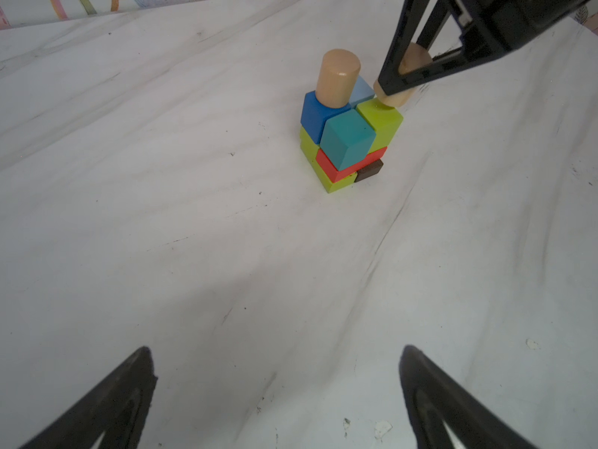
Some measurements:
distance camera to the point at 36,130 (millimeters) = 235
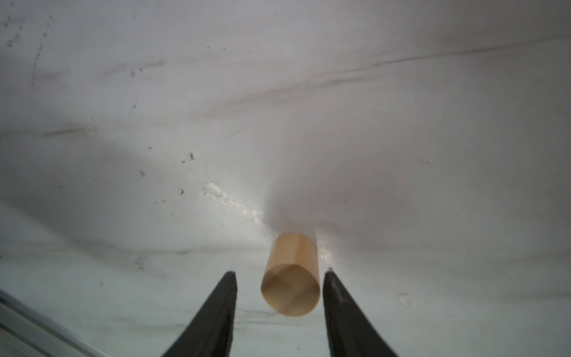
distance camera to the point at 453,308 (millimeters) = 121
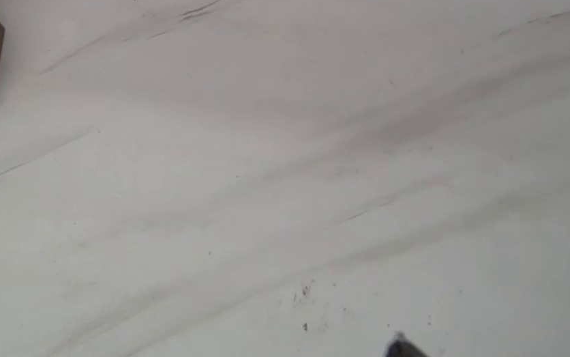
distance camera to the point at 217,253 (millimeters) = 293
